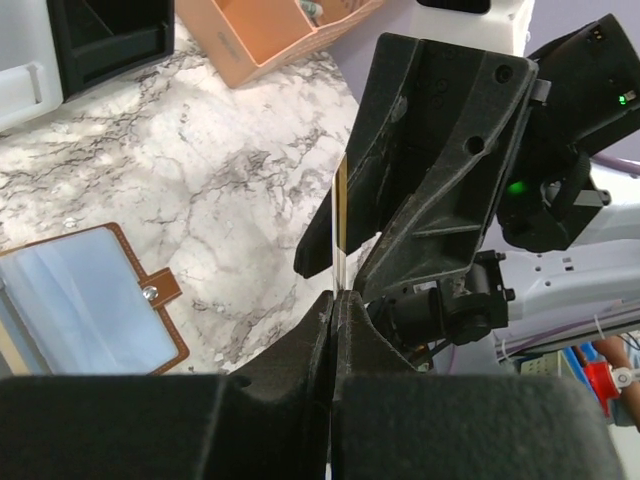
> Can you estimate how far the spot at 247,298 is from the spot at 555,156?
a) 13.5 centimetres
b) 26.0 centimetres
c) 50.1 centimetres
b
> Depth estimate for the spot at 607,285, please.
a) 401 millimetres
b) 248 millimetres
a
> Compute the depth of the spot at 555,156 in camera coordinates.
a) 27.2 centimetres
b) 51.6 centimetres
a
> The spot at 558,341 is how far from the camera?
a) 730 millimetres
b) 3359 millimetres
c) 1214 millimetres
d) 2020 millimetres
a
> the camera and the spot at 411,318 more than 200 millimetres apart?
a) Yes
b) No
a
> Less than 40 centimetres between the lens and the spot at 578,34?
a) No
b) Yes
b
